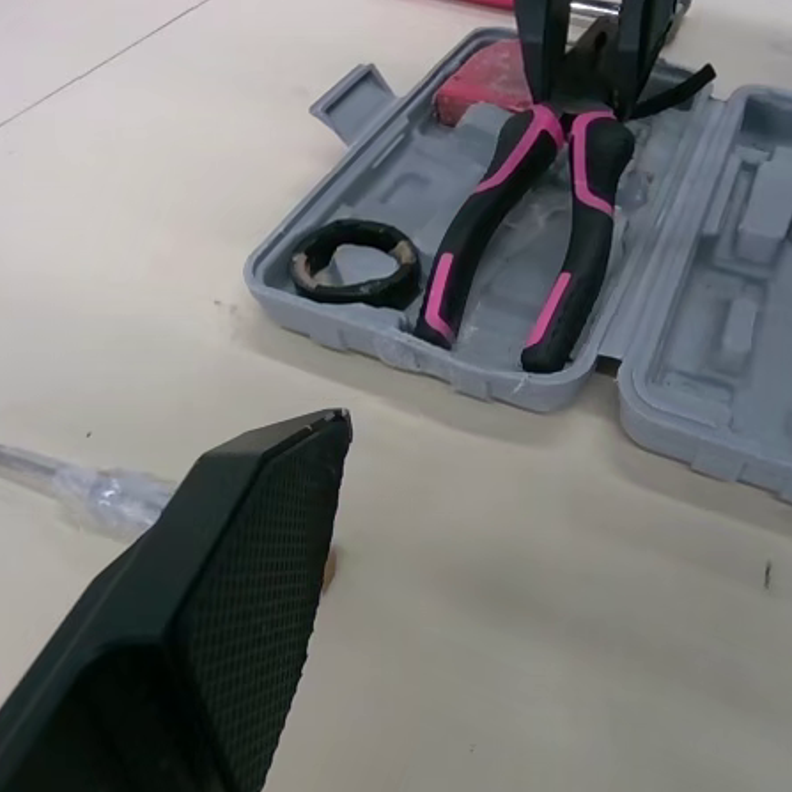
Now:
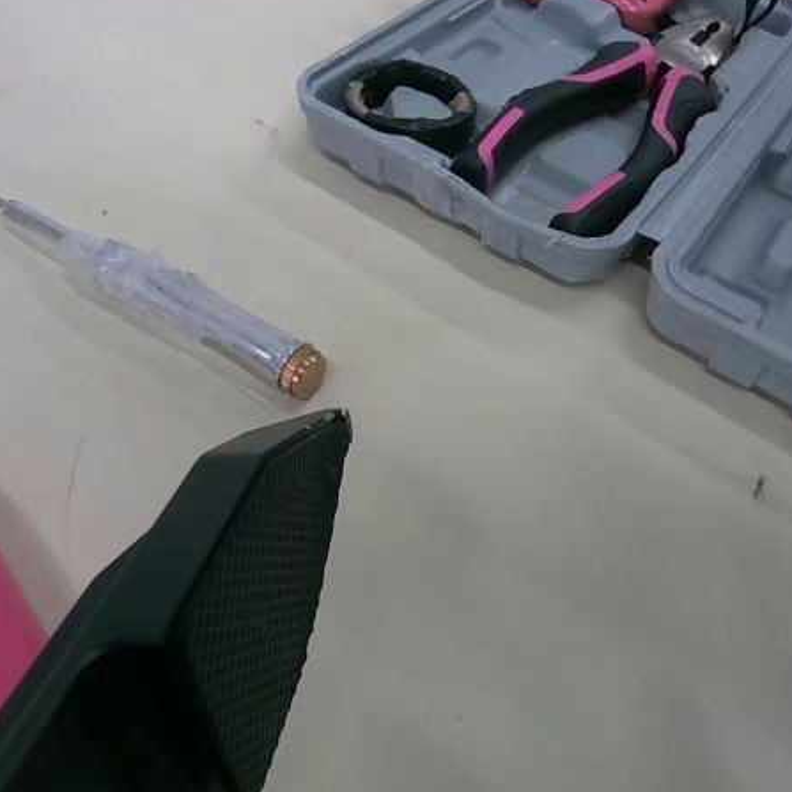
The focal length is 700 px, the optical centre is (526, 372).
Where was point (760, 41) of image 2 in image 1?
[671, 121]
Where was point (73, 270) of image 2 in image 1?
[65, 509]
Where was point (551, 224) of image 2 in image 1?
[518, 361]
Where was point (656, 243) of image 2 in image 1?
[618, 362]
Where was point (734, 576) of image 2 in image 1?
[761, 680]
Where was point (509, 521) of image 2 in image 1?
[539, 676]
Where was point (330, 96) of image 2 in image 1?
[277, 276]
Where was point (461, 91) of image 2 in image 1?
[401, 240]
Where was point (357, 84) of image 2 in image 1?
[300, 256]
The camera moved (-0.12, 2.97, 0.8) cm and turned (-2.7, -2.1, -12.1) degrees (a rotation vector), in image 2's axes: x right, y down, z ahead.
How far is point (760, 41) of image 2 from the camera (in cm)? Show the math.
Same point in image 1: (671, 121)
Lens distortion: small
With the camera's turn undone = (671, 121) rotated by (2.7, 2.1, 12.1) degrees = (755, 121)
Disparity in y = 121 − 41 = 80 px
Pixels from centre = 121 − 372 = -251 px
Depth = (focal length × move down − pixels from centre × move ahead) ÷ disparity = (700 × 2.97 − (-251) × 0.8) ÷ 80 = (2079 − (-200.8)) ÷ 80 = 2279.8 ÷ 80 = 28.5 cm
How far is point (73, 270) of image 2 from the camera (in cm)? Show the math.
Same point in image 1: (65, 509)
Lens distortion: small
With the camera's turn undone = (65, 509) rotated by (2.7, 2.1, 12.1) degrees = (88, 379)
Disparity in y = 379 − 270 = 109 px
Pixels from centre = 379 − 372 = 7 px
Depth = (focal length × move down − pixels from centre × move ahead) ÷ disparity = (700 × 2.97 − 7 × 0.8) ÷ 109 = (2079 − 5.6) ÷ 109 = 2073.4 ÷ 109 = 19.0 cm
